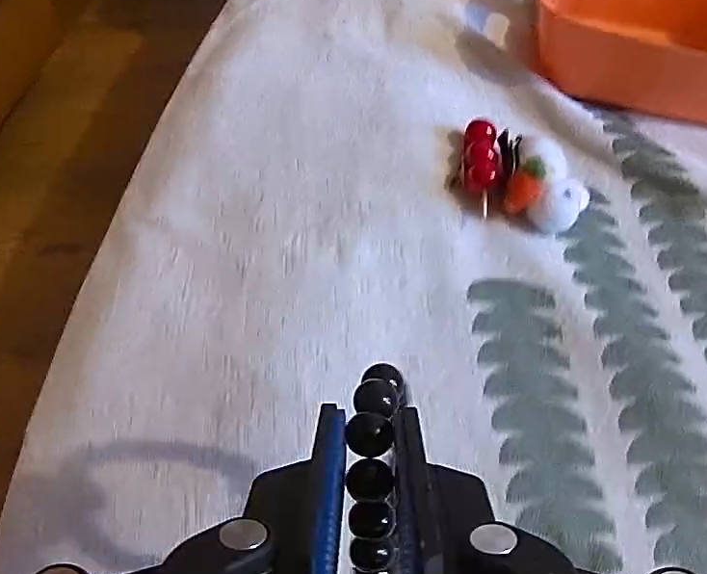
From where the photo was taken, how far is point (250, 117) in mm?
367

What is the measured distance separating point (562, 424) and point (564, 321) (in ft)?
0.179

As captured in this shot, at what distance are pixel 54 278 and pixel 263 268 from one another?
66.3cm

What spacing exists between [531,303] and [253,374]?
13.6 cm

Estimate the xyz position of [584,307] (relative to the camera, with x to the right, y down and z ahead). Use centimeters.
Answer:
(11.5, 1.1, 28.3)

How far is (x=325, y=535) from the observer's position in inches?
3.24

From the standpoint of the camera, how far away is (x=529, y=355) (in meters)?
0.267

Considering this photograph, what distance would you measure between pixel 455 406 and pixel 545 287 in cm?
8.3

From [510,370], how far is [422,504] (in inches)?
7.38

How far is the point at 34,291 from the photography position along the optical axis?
0.802m

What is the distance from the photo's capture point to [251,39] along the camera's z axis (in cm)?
43.0

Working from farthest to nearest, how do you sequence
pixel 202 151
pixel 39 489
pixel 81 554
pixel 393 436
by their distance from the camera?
1. pixel 202 151
2. pixel 39 489
3. pixel 81 554
4. pixel 393 436

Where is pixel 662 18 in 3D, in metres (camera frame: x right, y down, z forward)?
(0.263, -0.227, 0.421)

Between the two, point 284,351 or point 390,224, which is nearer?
point 284,351

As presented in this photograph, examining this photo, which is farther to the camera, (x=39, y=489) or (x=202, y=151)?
(x=202, y=151)

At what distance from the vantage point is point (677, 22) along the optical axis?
1.373 ft

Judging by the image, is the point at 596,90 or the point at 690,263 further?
the point at 596,90

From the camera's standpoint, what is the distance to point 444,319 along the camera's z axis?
0.904 ft

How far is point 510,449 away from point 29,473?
8.82 inches

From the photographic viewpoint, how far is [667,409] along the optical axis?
248 millimetres

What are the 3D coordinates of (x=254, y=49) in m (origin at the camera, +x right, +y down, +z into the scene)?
(-0.074, -0.177, 0.417)

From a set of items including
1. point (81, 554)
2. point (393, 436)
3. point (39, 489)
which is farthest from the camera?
point (39, 489)

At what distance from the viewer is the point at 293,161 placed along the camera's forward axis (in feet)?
1.101
